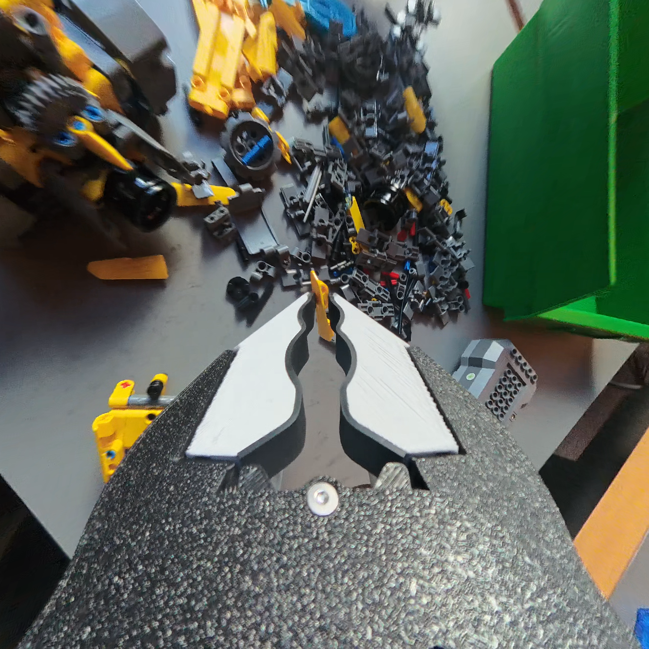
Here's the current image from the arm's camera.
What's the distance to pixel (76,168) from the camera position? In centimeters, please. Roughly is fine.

13 cm.

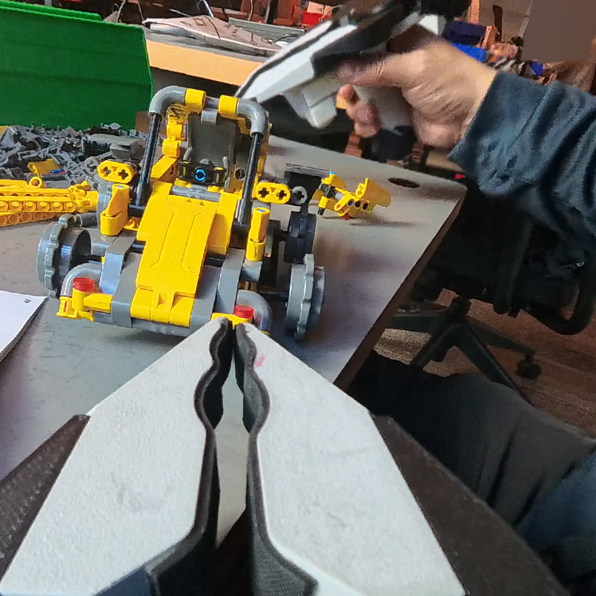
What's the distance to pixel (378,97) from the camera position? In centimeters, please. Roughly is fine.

45 cm.

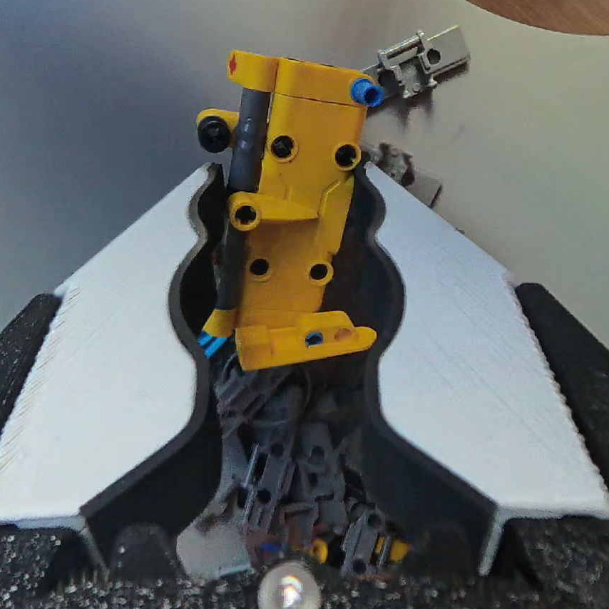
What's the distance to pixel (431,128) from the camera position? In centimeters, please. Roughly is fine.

18 cm.

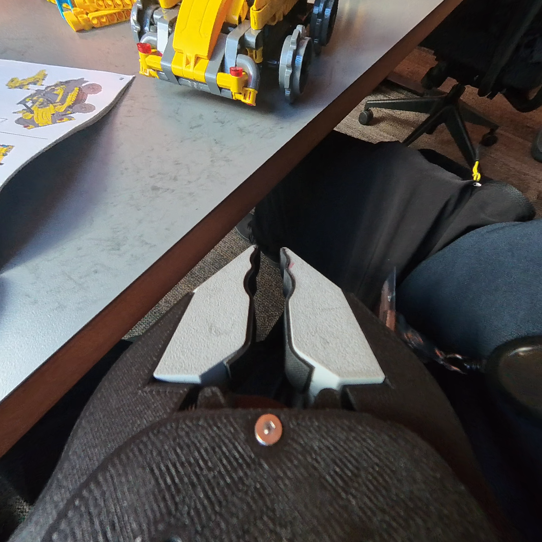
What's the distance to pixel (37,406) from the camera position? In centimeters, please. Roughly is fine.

10 cm.

